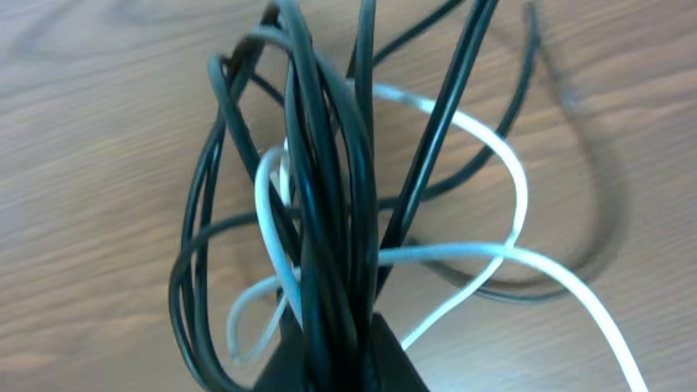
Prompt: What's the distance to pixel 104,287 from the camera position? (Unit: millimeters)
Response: Looks like 269 millimeters.

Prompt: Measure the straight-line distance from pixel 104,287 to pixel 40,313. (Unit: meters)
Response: Straight line: 0.048 meters.

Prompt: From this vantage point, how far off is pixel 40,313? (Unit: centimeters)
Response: Approximately 26.9 centimeters.

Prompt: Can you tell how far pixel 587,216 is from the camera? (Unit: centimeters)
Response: 25.5 centimeters from the camera.

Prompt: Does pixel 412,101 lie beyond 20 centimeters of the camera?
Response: Yes.

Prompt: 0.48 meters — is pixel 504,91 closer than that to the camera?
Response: Yes.

